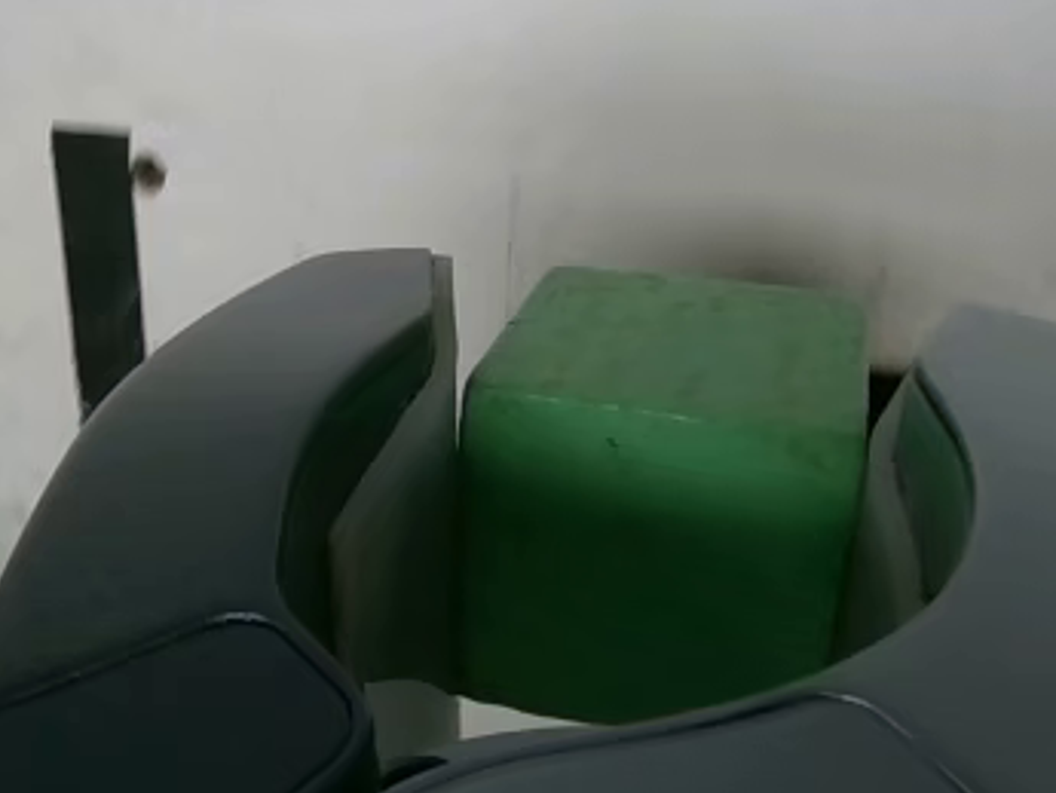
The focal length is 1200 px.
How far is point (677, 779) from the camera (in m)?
0.064
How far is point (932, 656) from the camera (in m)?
0.069
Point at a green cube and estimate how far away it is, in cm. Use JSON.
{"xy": [662, 427], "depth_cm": 10.5}
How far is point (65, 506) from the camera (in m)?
0.089
